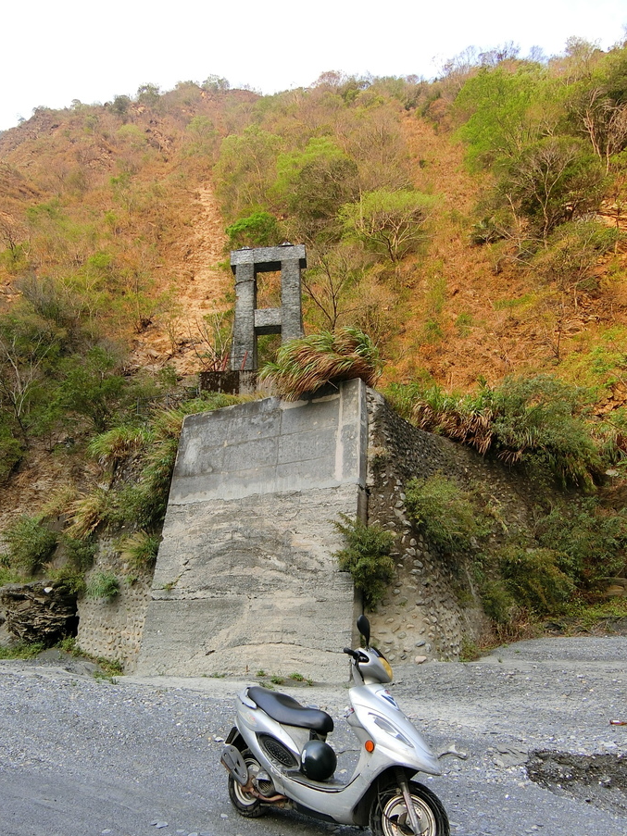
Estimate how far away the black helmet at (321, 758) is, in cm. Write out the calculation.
Edges: (318, 740), (318, 781)
True size ≈ 21.6 cm
Size in pixels = 781 − 740 = 41 px
Focal length ≈ 550 px
Depth = focal length × true size ÷ size in pixels = 550 × 21.6 ÷ 41 = 289.8 cm
